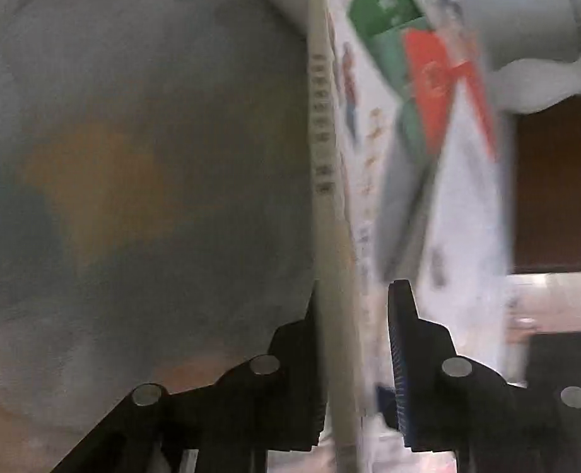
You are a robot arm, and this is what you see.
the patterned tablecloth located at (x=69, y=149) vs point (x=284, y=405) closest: point (x=284, y=405)
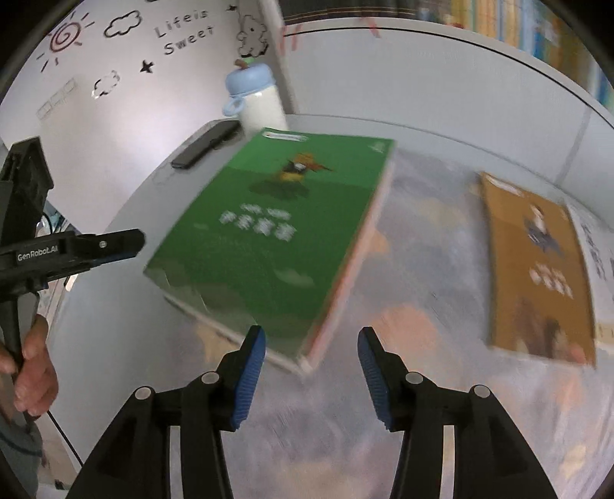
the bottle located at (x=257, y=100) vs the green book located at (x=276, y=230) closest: the green book
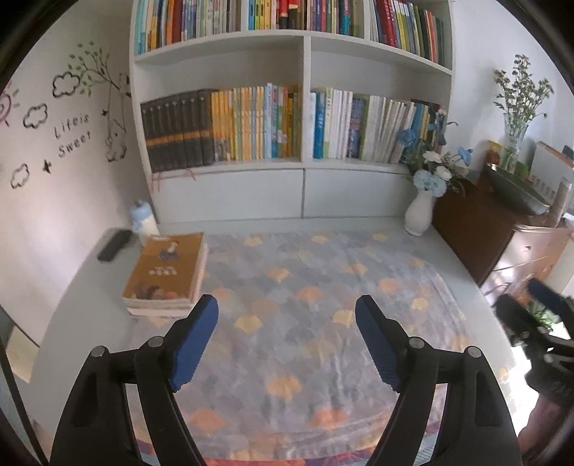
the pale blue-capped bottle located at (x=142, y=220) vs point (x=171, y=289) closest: point (x=171, y=289)
